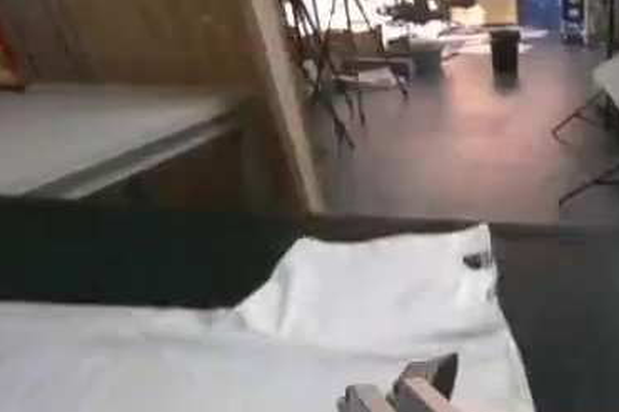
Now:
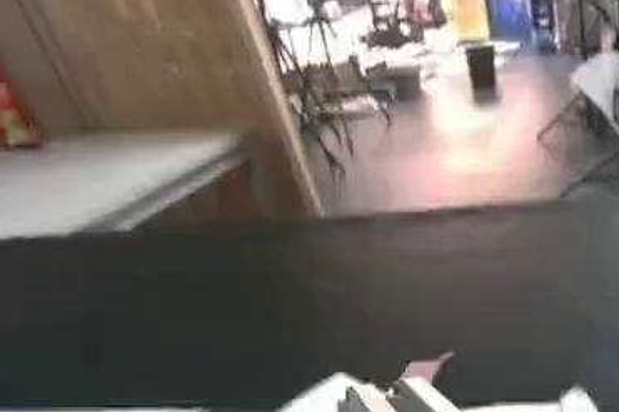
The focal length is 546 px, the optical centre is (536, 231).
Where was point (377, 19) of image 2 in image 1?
out of view
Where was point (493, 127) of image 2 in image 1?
[508, 116]
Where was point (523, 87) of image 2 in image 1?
[544, 78]
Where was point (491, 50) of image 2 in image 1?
[516, 36]
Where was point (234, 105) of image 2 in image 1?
[232, 71]
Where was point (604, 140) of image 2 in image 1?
out of view
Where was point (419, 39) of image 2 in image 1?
[445, 16]
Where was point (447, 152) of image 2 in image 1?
[460, 137]
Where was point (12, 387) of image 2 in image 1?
out of view
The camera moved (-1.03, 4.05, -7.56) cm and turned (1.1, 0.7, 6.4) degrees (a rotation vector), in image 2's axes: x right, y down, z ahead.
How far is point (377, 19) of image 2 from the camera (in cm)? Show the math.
Match in image 1: out of view, so can't triangulate
Depth ~ 567.9 cm
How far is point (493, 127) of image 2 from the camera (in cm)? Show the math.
Match in image 1: (508, 116)
Lens distortion: small
With the camera's turn undone = (508, 116) rotated by (-1.1, -0.7, -6.4) degrees = (489, 131)
Shift in x = 489 - 493 = -4 px, too small to triangulate
Depth ~ 390.5 cm
